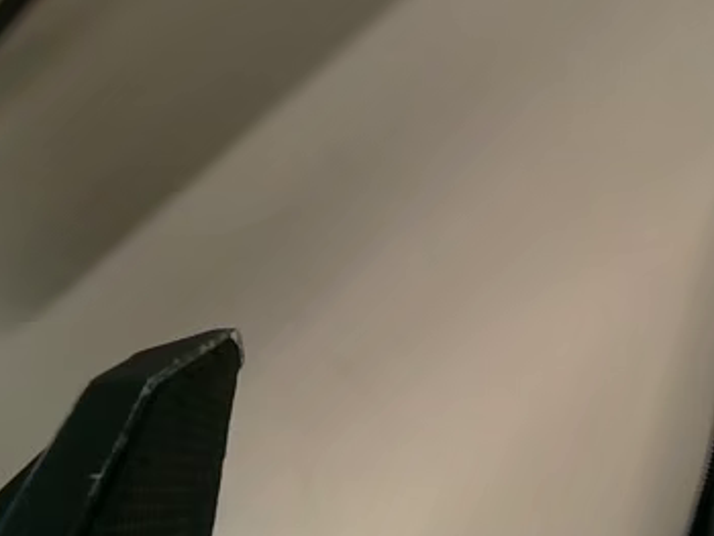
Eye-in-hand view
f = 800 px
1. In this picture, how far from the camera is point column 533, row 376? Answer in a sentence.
Relative to the camera, point column 533, row 376 sits at a depth of 9.2in.
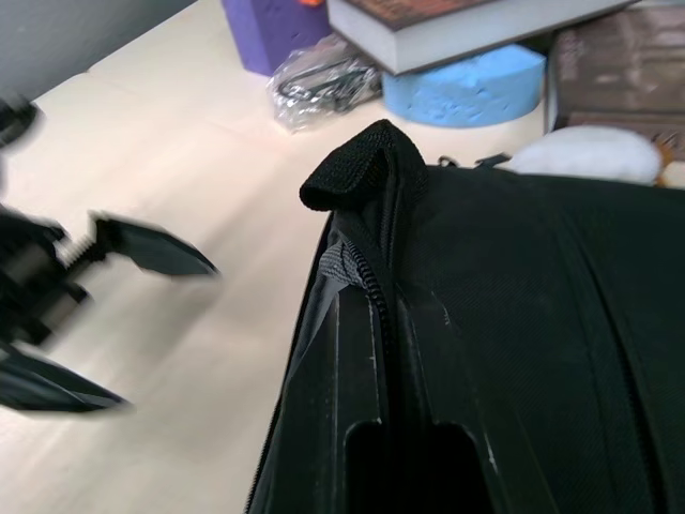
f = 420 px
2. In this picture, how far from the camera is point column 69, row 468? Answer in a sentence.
Relative to the camera, point column 69, row 468 sits at a depth of 9.2in.
